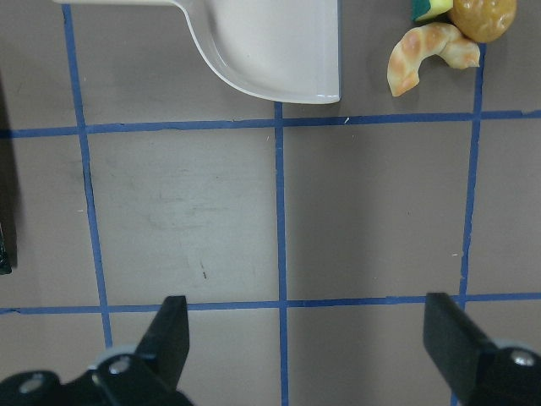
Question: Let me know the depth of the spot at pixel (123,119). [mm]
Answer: Its depth is about 475 mm.

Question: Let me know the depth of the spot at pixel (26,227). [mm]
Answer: Its depth is about 502 mm.

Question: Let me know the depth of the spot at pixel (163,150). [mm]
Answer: Its depth is about 482 mm.

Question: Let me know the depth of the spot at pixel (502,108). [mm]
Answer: Its depth is about 474 mm.

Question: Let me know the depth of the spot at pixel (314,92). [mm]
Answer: Its depth is about 464 mm.

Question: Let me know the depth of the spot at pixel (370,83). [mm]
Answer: Its depth is about 467 mm.

